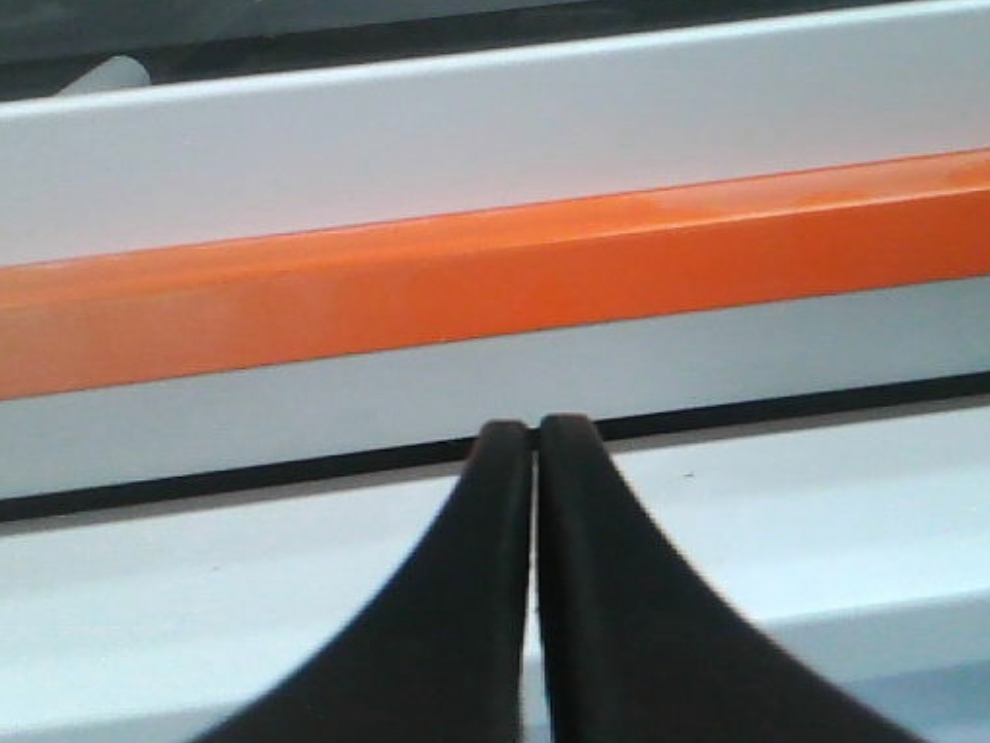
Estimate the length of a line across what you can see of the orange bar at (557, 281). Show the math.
Actual size ~ 2.8 cm
Edges: (548, 205), (563, 326)
Size in pixels = sqrt((563 - 548)**2 + (326 - 205)**2) = 122 px
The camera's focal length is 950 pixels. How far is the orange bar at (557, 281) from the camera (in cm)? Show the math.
Depth = focal length * actual size / size in pixels = 950 * 2.8 / 122 = 21.8 cm
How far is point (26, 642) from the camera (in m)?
0.209
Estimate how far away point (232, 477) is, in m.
0.248
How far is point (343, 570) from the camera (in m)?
0.218
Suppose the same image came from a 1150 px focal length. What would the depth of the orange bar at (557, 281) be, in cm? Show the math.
Depth = focal length * actual size / size in pixels = 1150 * 2.8 / 122 = 26.4 cm
